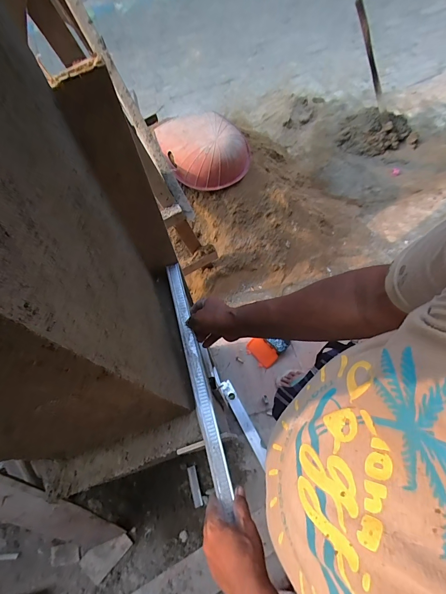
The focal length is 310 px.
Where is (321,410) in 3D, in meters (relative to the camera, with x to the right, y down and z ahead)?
(0.104, 0.119, 0.327)

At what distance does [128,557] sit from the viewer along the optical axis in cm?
106.2

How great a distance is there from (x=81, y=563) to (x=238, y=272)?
1.282 meters

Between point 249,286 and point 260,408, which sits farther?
point 249,286

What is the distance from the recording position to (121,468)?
577mm

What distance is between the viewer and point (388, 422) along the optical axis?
0.746 feet

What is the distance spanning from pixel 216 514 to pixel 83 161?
54.9cm

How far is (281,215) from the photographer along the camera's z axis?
63.44 inches

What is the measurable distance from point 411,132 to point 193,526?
2.569 m

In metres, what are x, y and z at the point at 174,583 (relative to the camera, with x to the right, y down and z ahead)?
(-0.159, 0.932, 1.012)

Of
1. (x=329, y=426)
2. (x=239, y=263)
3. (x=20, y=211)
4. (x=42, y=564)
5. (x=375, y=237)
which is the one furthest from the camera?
(x=375, y=237)

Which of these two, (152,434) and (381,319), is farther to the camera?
(152,434)

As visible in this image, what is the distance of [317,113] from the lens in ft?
7.862

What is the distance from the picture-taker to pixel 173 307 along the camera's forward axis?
2.307ft

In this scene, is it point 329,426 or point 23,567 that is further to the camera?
point 23,567

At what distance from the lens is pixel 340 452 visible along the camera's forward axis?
27.8 centimetres

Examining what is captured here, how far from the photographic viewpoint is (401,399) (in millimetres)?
215

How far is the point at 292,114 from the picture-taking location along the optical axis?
2229 millimetres

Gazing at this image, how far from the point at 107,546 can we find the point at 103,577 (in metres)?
0.084

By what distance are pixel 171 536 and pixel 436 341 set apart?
4.049ft

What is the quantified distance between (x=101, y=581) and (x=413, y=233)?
2.056 m

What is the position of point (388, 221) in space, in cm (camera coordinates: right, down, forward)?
(97.0, -44.3, 182.7)

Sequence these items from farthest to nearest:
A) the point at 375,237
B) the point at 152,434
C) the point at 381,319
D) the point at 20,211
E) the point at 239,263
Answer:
the point at 375,237
the point at 239,263
the point at 152,434
the point at 381,319
the point at 20,211
